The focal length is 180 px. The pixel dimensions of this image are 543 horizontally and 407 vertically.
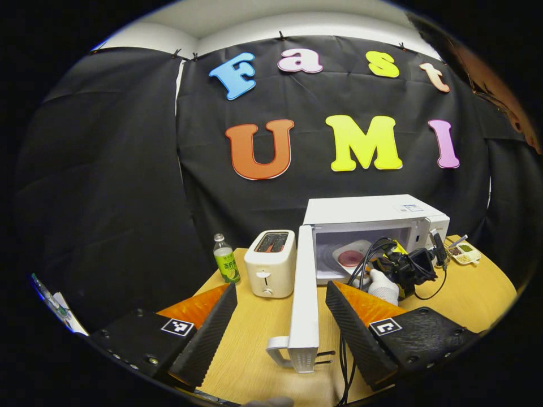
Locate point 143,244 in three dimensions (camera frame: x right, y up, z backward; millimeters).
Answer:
(-554, -193, -613)

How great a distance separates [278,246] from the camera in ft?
1.565

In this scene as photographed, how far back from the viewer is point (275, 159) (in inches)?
29.29

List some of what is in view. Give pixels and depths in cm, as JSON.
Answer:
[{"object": "toaster", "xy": [270, 263], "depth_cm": 41.3}, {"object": "microwave door", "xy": [305, 300], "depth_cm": 17.6}]

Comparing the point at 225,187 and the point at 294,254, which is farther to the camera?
the point at 225,187

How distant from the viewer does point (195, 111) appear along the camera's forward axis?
72.8 cm

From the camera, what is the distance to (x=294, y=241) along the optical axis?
1.700 ft

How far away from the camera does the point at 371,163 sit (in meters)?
0.684

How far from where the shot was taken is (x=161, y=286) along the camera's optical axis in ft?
2.160

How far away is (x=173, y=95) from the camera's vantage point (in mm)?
650

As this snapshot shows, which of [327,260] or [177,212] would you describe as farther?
[177,212]

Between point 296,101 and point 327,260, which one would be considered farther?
point 296,101

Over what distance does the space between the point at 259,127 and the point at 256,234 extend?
1.776 ft

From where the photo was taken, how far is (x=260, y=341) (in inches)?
11.70

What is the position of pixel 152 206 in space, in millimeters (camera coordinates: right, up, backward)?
(-510, -13, -651)

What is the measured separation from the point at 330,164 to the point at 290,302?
24.09 inches

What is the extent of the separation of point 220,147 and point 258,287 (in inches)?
25.84

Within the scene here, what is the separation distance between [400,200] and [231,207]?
2.236 ft
